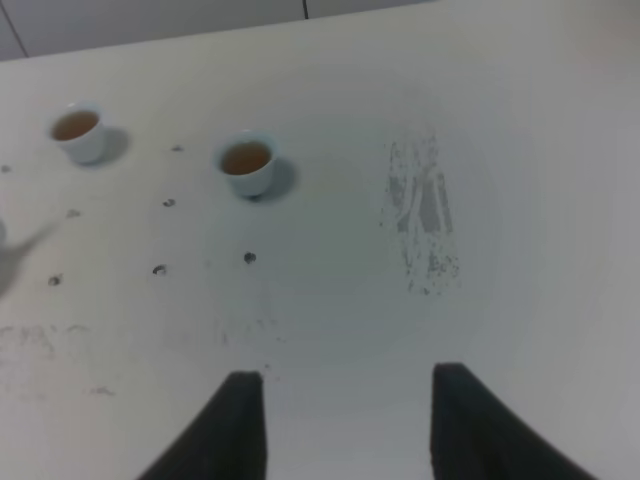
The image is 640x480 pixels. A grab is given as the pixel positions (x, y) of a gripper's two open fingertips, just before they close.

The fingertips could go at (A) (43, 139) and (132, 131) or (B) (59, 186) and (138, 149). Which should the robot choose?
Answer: A

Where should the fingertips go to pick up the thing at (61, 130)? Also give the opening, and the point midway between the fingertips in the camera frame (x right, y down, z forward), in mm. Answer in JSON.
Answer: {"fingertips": [[46, 159], [122, 125]], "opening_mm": 76, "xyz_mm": [-228, -96, 590]}

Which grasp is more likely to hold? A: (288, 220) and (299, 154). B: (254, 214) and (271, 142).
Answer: B

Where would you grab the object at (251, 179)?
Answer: [[208, 189], [294, 165]]

